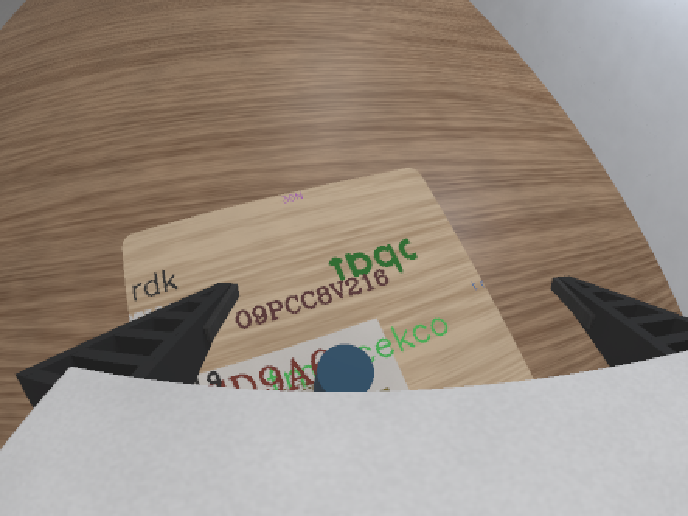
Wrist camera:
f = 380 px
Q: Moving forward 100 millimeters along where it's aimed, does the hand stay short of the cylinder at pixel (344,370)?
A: Nope
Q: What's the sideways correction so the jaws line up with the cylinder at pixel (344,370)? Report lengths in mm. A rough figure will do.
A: Left by 23 millimeters
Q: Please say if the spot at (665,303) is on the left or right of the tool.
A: Right
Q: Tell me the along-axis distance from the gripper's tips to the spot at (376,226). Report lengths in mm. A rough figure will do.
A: Around 196 millimeters
